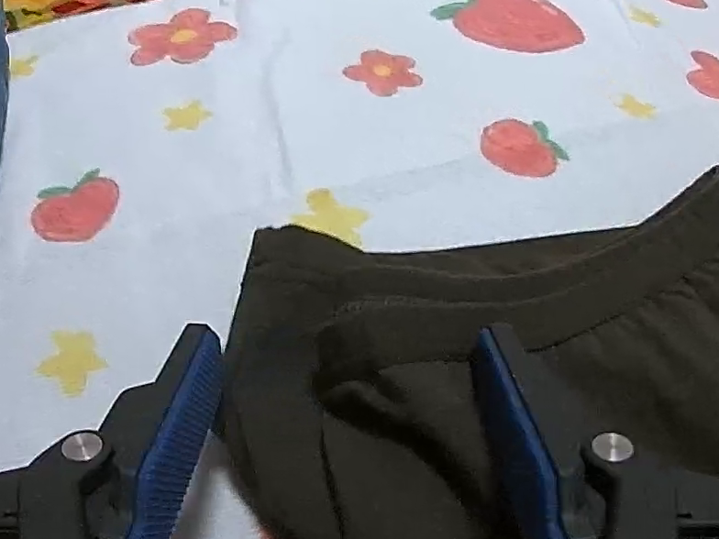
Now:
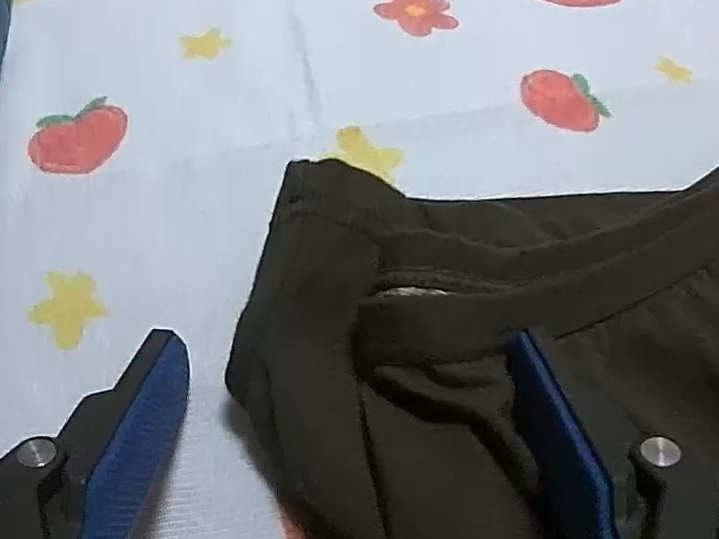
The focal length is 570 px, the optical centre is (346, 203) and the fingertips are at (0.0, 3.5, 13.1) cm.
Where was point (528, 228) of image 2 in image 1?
[480, 271]
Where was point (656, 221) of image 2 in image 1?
[604, 256]
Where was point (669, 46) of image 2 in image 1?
[632, 82]
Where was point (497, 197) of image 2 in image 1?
[453, 247]
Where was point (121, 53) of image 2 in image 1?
[110, 126]
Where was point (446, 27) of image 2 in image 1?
[411, 84]
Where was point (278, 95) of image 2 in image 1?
[253, 162]
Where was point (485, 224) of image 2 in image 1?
[439, 270]
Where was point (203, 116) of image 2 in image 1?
[185, 185]
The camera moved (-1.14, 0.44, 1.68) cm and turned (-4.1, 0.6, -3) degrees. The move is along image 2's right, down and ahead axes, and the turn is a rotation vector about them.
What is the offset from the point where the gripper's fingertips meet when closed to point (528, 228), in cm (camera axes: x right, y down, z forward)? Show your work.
Match in image 1: (480, 271)
Lens distortion: small
With the camera's turn undone = (480, 271) rotated by (4.1, -0.6, 3) degrees = (470, 237)
Parallax in x = 470 - 528 = -58 px
Pixels from centre = 470 - 346 = 124 px
Depth = (focal length * move right - pixels from centre * move ahead) / parallax = (570 * (-1.14) - 124 * 1.68) / (-58) = (-649.8 - 208.32) / (-58) = -858.12 / (-58) = 14.8 cm
Right of the camera ≈ 4.9 cm
Down from the camera ≈ 0.7 cm
From the fingertips = (right, down, depth) - fingertips = (4.9, 0.7, 14.8) - (0.0, 3.5, 13.1) = (4.9, -2.8, 1.7) cm
Between the fingers? no
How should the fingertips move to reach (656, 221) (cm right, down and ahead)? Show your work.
Match in image 1: (604, 256)
Lens distortion: too large to triangulate
Depth by eye ≈ 13.6 cm
Right of the camera ≈ 8.3 cm
Down from the camera ≈ 0.5 cm
From the fingertips = (right, down, depth) - fingertips = (8.3, 0.5, 13.6) - (0.0, 3.5, 13.1) = (8.3, -3.0, 0.5) cm
Between the fingers? no
